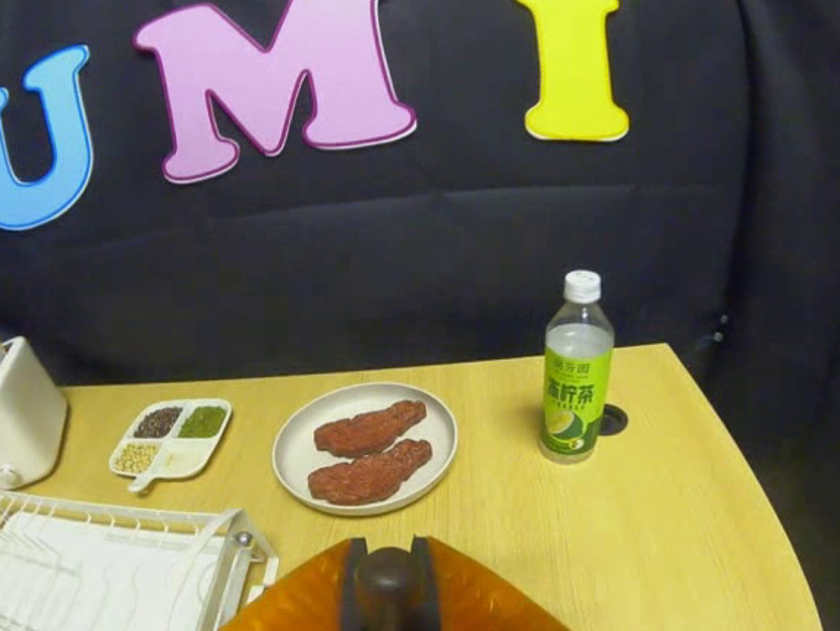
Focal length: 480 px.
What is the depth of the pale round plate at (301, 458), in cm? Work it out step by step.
Physical span: about 19.5 cm
Edge pixels: (273, 449), (455, 449)
Span in the image = 455 - 273 = 182 px
Depth = focal length * physical span / span in the image = 480 * 19.5 / 182 = 51.4 cm
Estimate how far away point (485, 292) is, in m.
0.678
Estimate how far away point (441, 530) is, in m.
0.397
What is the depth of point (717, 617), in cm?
24.8
